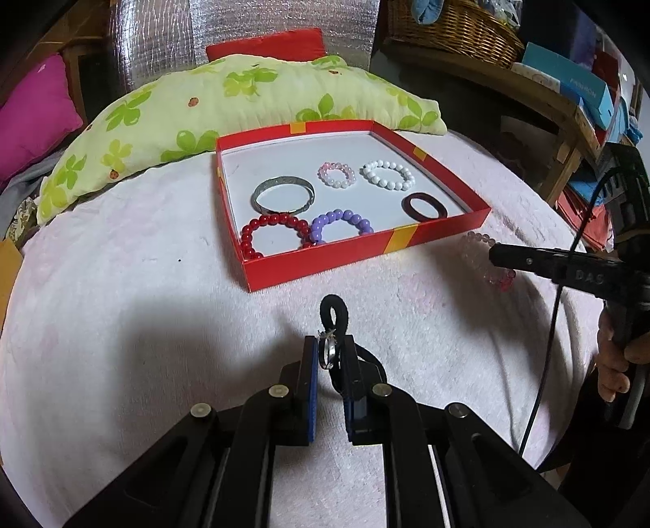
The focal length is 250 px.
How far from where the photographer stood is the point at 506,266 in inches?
6.48

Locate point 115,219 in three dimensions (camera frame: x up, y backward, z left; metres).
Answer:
(0.074, -0.222, 0.262)

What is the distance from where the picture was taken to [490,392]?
0.138m

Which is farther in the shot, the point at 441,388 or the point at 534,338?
the point at 534,338

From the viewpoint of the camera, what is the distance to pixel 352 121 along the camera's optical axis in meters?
0.355

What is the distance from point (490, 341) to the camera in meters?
0.162

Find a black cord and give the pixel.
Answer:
(332, 312)

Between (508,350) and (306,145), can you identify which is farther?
(306,145)

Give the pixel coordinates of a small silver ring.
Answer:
(328, 353)

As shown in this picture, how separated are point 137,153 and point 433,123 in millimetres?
580

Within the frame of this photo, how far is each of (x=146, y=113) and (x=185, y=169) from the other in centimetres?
14.3

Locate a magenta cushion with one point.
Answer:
[32,116]

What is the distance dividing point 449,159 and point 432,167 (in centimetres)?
14.2

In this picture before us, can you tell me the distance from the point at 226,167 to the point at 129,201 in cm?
14.5

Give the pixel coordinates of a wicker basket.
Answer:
[455,27]

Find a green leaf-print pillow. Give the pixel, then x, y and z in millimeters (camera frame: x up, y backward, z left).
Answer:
[228,101], at (280, -298, 153)

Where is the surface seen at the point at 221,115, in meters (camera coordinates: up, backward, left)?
(0.252, -0.301, 0.161)

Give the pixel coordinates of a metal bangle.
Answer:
(283, 194)

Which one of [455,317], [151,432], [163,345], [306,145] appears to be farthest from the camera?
[306,145]

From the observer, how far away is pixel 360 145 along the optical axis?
1.120 feet

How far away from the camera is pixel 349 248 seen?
180mm

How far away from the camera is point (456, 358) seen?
15.3 centimetres

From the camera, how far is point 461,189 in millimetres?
259
